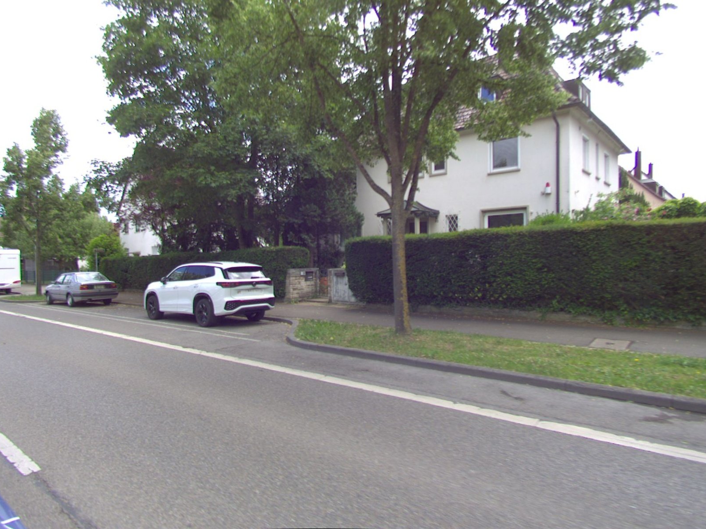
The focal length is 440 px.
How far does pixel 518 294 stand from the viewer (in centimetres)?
1038

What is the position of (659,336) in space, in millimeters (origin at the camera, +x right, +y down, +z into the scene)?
(5463, 1247, 8267)

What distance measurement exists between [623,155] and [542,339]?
773 inches

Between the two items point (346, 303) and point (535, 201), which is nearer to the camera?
point (346, 303)

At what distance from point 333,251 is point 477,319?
13542 millimetres

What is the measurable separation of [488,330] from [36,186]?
2030cm

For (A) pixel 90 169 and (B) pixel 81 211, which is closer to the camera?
(A) pixel 90 169

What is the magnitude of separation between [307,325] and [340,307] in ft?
12.2

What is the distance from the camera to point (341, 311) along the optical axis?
13.4 meters

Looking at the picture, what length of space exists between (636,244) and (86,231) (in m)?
37.8

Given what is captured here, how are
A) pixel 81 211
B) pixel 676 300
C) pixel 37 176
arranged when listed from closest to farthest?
pixel 676 300, pixel 37 176, pixel 81 211

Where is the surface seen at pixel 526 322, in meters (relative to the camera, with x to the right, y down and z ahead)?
(3.83, 1.26, 10.08)

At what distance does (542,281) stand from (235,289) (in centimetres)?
706

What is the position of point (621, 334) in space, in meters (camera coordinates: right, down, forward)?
(4.98, 1.27, 8.58)

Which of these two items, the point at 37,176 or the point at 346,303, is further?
the point at 37,176

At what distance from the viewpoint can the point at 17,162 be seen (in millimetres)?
19043

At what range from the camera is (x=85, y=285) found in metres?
17.0

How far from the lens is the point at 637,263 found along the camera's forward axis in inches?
344

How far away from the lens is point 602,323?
31.1ft

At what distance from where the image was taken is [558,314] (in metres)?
10.00

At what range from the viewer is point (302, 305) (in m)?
15.4

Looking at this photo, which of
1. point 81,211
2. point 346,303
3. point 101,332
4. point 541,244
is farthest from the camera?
point 81,211

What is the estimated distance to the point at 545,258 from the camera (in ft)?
34.7
